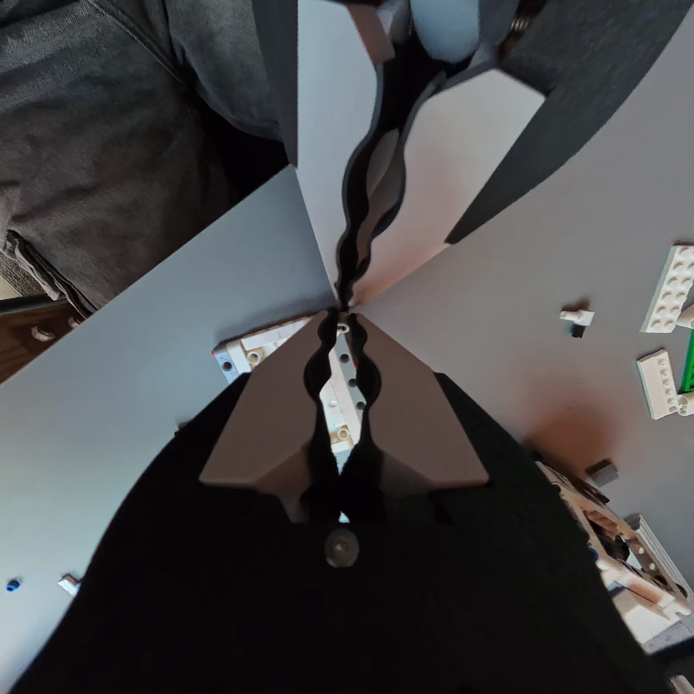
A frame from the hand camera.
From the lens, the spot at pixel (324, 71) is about 7.8 centimetres away.
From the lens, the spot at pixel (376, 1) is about 7.5 centimetres away.
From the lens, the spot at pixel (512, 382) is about 18.3 centimetres away.
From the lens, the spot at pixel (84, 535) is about 20.9 centimetres away.
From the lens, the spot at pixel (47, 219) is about 25.6 centimetres away.
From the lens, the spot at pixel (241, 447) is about 7.1 centimetres away.
